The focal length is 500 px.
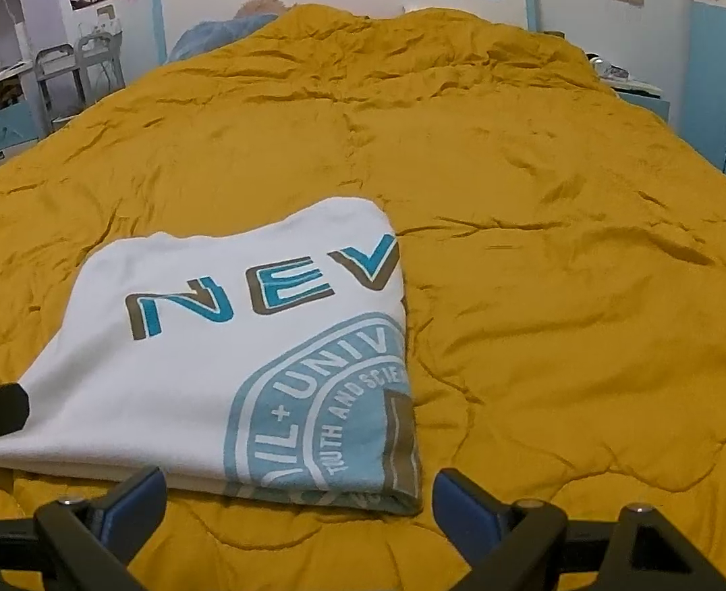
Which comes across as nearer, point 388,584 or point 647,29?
point 388,584

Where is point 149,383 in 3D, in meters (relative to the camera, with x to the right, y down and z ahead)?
(-0.115, 0.046, 0.252)

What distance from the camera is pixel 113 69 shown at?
73.95 inches

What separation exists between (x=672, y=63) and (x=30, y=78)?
9.131 feet

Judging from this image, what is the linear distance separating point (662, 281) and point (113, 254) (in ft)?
1.52

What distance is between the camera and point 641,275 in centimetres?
37.9

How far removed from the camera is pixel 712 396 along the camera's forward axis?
250 millimetres

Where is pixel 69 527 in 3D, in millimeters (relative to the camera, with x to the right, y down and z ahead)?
(-50, 39, 70)

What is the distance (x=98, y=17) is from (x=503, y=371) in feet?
8.16

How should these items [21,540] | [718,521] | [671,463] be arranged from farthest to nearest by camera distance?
[671,463] > [718,521] > [21,540]

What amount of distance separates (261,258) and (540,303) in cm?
21.9

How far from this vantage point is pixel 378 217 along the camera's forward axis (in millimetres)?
429

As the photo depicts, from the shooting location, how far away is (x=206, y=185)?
658 mm

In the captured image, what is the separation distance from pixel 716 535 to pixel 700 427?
0.238 ft

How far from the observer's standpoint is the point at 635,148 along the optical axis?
742 mm

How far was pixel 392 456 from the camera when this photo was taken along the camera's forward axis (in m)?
0.23

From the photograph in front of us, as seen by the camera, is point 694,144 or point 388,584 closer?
point 388,584

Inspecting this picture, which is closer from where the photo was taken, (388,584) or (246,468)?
(388,584)

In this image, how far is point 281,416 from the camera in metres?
0.24

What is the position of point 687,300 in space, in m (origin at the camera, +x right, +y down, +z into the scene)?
(0.263, -0.005, 0.346)

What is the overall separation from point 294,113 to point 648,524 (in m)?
1.03

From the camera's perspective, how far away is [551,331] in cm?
32.0

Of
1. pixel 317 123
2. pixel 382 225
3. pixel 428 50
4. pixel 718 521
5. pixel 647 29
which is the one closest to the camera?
pixel 718 521
